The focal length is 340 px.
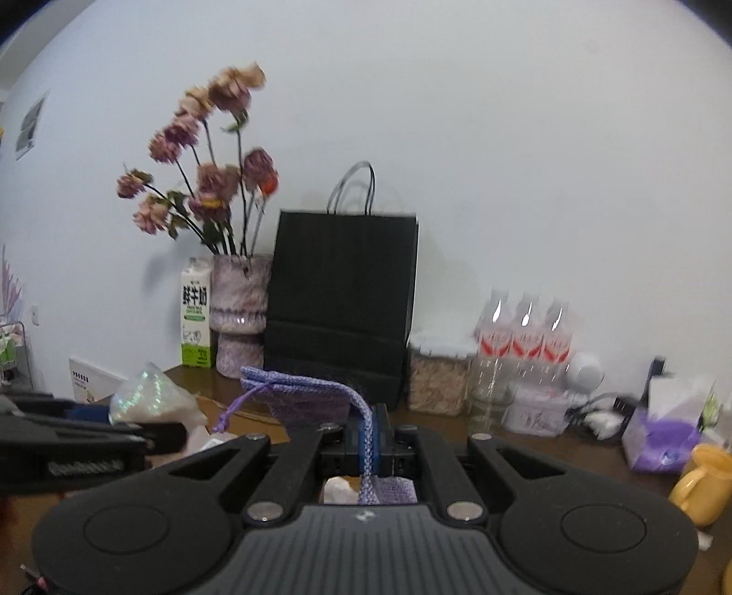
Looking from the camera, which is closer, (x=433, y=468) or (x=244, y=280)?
(x=433, y=468)

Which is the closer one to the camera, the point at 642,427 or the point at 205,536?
the point at 205,536

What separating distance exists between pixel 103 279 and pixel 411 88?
3.383ft

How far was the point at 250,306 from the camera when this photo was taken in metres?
0.610

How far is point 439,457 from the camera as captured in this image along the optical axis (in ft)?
0.262

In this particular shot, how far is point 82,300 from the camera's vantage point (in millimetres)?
885

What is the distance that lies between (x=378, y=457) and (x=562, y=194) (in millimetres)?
671

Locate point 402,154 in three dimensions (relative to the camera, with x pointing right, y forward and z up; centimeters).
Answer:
(7.1, 60.8, 34.8)

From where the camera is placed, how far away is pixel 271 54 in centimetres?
61.6

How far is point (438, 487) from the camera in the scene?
0.065 meters

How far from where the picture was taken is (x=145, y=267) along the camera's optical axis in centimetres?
78.9

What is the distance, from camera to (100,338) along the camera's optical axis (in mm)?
884

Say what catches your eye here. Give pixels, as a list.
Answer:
- tissue pack (660,434)
- purple drawstring pouch (306,396)

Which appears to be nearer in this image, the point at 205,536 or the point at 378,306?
the point at 205,536

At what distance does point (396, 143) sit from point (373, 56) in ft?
0.788

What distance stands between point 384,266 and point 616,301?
488mm

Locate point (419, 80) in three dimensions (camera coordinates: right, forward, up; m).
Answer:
(0.111, 0.569, 0.523)

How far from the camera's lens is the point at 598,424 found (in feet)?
1.619
